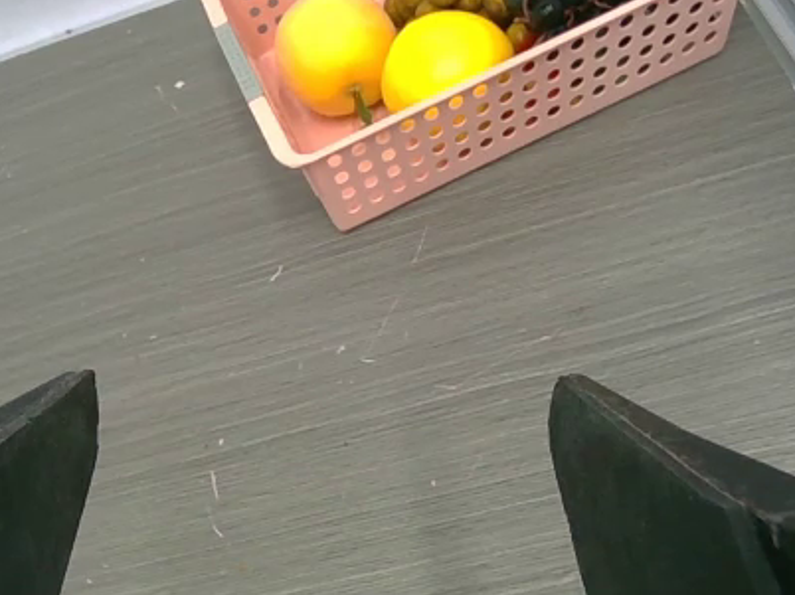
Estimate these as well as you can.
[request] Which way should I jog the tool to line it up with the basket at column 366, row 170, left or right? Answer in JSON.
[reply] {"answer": "right"}
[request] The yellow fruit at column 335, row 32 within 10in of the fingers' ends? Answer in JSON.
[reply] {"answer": false}
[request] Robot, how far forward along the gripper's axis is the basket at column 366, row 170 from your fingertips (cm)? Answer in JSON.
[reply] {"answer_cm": 26}
